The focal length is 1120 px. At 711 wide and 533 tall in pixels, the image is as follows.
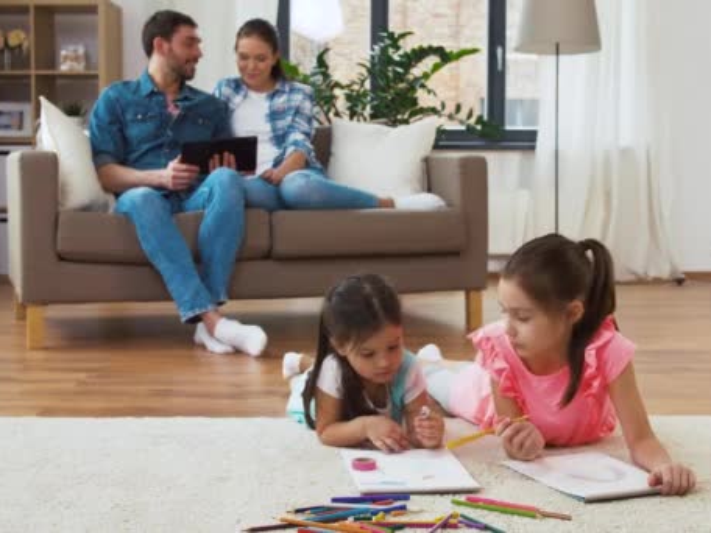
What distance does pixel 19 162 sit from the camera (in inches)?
126

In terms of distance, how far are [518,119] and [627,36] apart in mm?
685

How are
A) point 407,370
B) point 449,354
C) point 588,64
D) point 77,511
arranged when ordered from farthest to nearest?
1. point 588,64
2. point 449,354
3. point 407,370
4. point 77,511

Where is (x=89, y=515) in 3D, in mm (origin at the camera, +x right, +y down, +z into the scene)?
(-364, 341, 1548)

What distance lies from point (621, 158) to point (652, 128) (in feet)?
0.64

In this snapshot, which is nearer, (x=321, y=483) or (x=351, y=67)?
(x=321, y=483)

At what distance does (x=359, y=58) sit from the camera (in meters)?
5.45

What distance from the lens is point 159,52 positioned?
3531 millimetres

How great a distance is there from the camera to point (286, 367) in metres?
2.62

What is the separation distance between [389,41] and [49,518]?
354 centimetres

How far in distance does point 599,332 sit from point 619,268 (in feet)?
11.4

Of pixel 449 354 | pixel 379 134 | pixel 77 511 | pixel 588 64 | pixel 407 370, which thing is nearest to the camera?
pixel 77 511

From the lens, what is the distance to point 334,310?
183 centimetres

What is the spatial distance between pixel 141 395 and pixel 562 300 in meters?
1.14

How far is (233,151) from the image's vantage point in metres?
3.38

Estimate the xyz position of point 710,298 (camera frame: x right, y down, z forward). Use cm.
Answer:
(143, 13, 449)

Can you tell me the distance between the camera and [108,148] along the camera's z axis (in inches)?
137

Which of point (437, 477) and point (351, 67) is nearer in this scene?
point (437, 477)

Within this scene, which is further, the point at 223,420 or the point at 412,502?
the point at 223,420

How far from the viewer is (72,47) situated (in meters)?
5.09

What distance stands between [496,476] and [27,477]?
73cm

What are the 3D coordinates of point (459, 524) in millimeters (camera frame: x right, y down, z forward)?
(138, 344, 1493)

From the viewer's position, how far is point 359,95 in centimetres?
474
